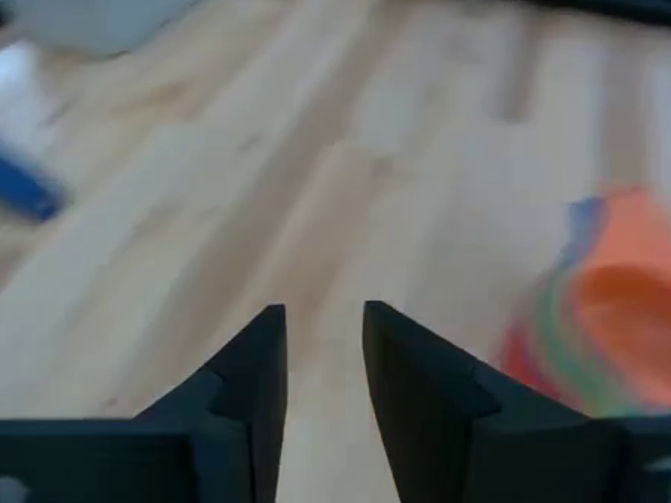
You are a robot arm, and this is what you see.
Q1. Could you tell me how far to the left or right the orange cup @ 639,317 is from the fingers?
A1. right by 144 millimetres

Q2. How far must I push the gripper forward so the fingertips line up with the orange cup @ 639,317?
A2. approx. 85 millimetres

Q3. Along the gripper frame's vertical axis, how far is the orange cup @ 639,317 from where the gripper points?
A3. down by 45 millimetres

